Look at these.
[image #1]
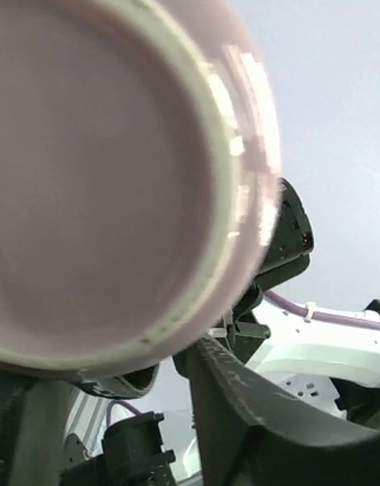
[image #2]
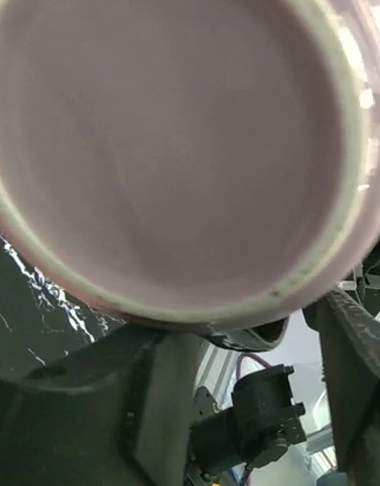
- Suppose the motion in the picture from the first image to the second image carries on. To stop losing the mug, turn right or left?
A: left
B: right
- B: right
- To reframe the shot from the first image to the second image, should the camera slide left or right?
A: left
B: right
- A: left
